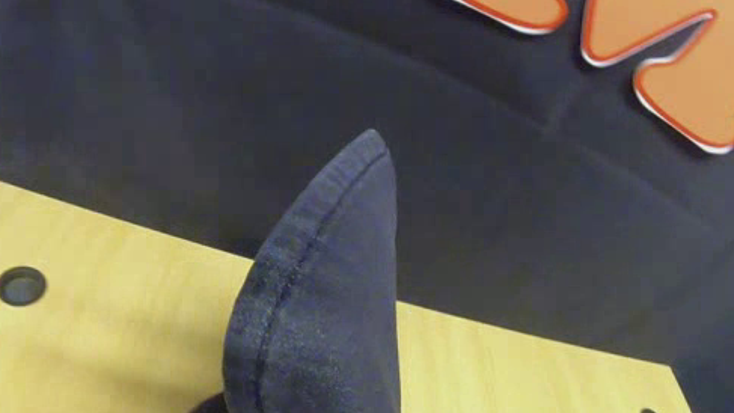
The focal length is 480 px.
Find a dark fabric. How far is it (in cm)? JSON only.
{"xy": [309, 365], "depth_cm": 13.1}
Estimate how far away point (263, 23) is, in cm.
37.1
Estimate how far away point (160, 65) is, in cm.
40.8
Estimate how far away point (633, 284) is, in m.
0.587
